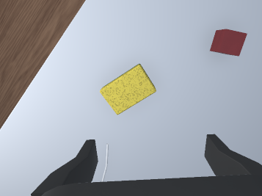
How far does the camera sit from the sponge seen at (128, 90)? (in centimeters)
33.0 cm.

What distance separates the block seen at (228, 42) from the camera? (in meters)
0.283 m.

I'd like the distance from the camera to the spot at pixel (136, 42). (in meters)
0.327 m.

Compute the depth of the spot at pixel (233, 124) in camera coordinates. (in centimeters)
37.7 cm.

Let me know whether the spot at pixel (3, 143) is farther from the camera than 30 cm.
Yep.

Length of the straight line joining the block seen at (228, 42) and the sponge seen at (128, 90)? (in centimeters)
20.2 cm.

